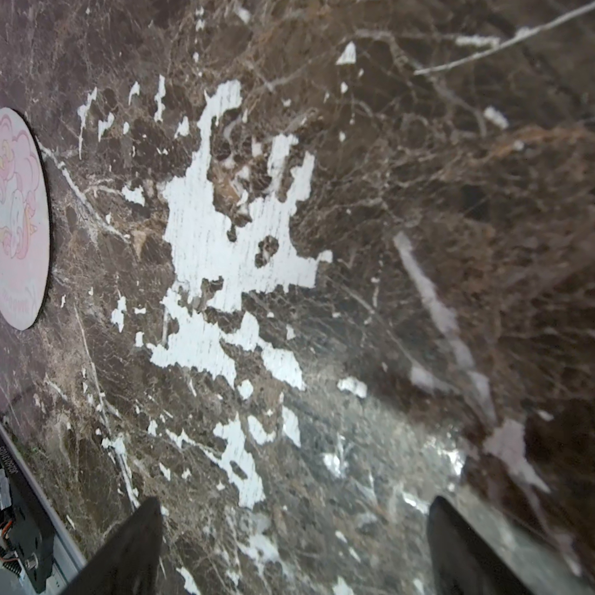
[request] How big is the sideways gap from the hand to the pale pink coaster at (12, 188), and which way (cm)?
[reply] 24.4 cm left
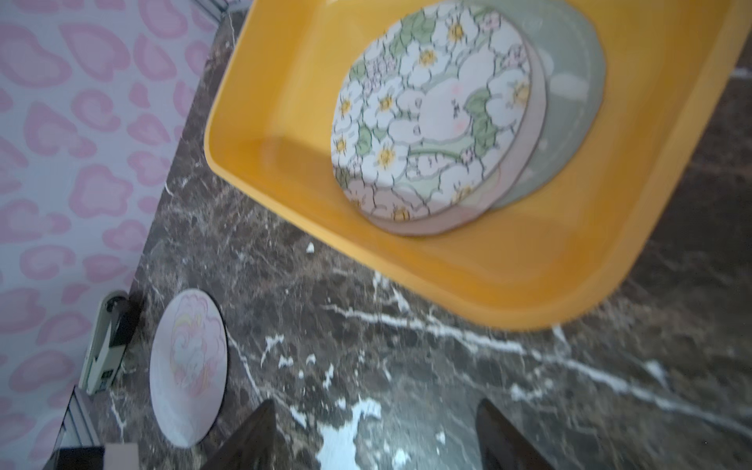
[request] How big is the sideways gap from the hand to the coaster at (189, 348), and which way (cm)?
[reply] 24.8 cm left
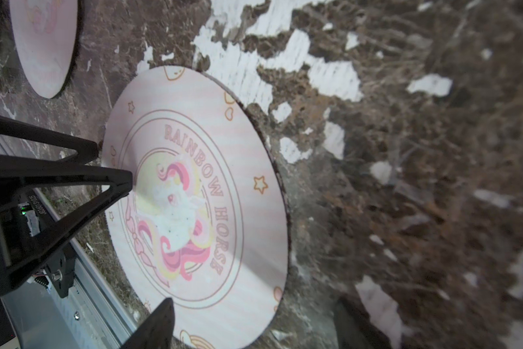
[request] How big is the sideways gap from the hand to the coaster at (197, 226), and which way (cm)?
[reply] 4.0 cm left
